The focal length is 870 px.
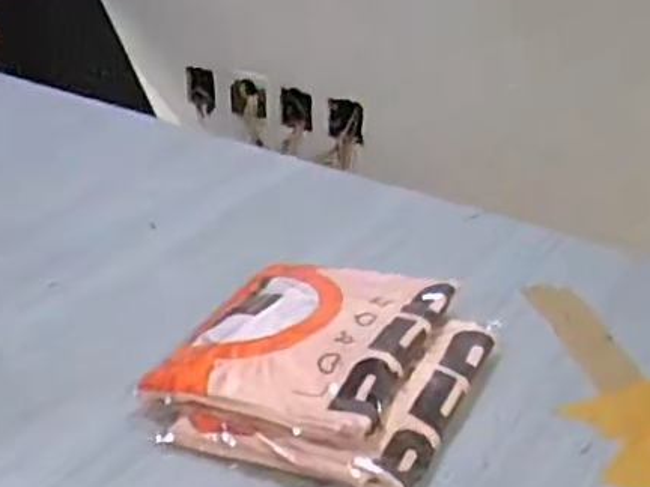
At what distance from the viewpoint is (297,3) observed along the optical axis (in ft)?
6.467

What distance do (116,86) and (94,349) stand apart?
153.1 centimetres

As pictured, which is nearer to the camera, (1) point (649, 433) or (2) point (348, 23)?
(1) point (649, 433)

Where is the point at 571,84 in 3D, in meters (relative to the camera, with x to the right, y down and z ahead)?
(0.286, -0.184, 1.007)

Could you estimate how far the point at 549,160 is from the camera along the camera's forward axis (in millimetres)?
1028

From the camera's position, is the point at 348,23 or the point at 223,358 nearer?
the point at 223,358

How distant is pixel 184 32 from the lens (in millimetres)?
2125

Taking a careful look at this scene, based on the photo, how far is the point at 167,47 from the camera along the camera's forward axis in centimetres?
215.0

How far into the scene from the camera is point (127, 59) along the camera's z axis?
2.142 m

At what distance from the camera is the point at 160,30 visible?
84.20 inches

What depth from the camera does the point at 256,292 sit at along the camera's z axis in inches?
30.80

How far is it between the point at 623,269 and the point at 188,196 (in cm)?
47.8

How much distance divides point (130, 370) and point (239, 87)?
150.2 centimetres

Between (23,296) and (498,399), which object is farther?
(23,296)

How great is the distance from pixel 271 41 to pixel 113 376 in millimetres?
1464

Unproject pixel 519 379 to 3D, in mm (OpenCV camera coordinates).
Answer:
(160, 112, 714)

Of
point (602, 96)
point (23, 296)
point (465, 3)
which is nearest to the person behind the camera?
point (23, 296)

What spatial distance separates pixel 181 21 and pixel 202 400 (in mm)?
1635

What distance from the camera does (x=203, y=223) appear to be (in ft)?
3.192

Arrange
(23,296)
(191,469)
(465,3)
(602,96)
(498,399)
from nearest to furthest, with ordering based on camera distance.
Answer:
(191,469), (498,399), (23,296), (602,96), (465,3)

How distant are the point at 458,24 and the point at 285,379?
1.303 meters

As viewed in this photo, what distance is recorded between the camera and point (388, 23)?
1.890 m

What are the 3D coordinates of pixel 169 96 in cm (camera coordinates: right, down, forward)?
(-39.7, -37.4, 223.2)
